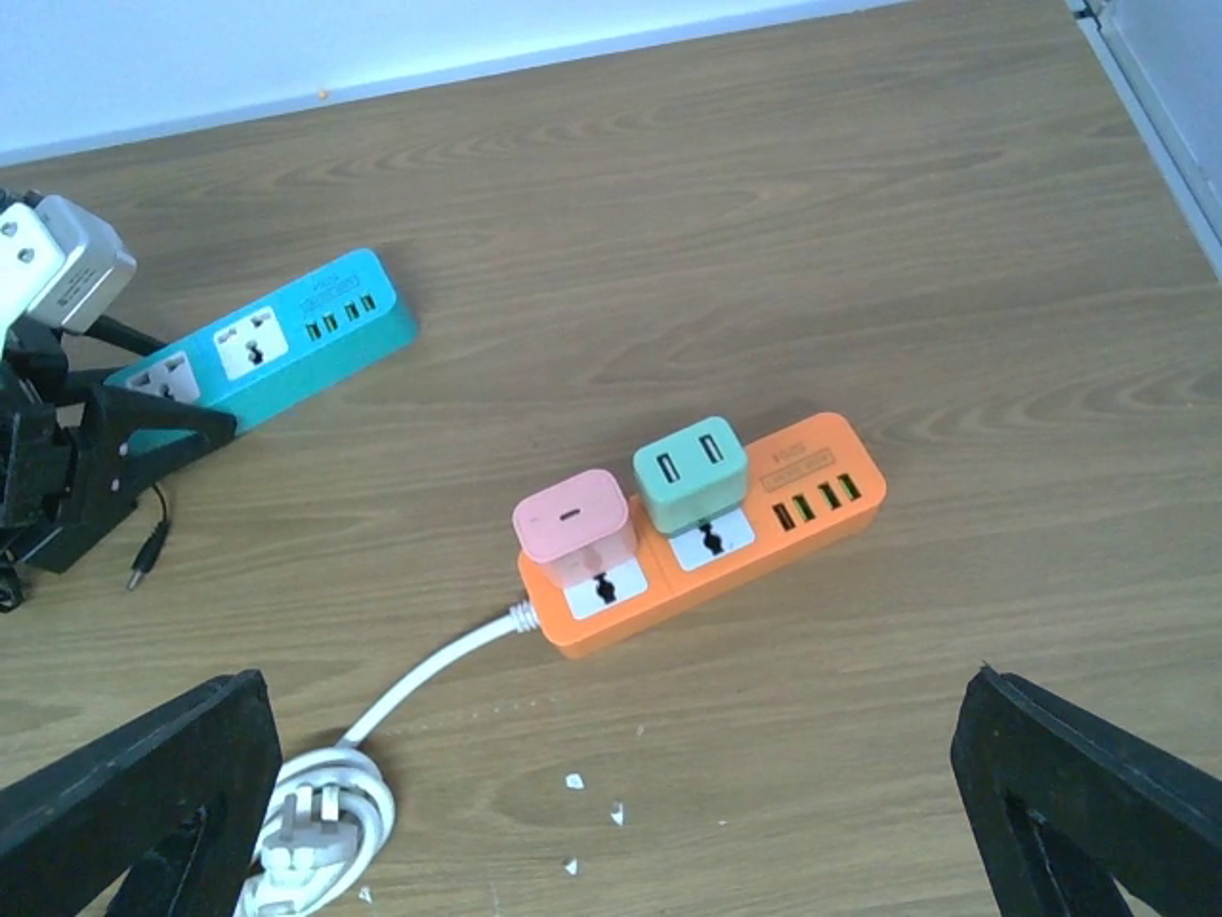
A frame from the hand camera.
<question>Which vertical line of a 3x3 composition grid lies closer to the orange power strip: left or right?
A) right B) left</question>
<answer>A)</answer>
<question>To push the pink adapter away from the orange power strip, should I put my hand on the left or right side of the pink adapter, as seen from the camera?
A) right B) left</question>
<answer>A)</answer>
